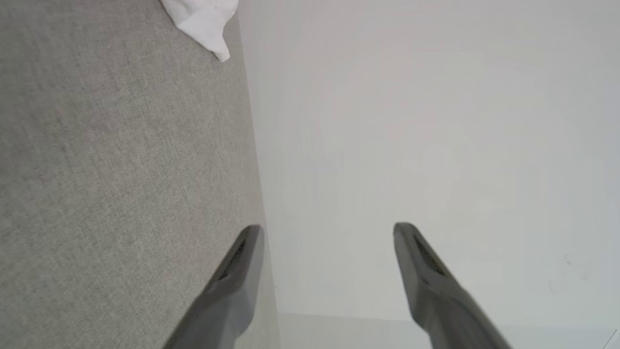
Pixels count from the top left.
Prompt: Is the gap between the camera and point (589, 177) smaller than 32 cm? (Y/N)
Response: N.

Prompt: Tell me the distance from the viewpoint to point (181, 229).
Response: 23.1 cm.

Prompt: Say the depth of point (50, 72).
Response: 14.0 cm.

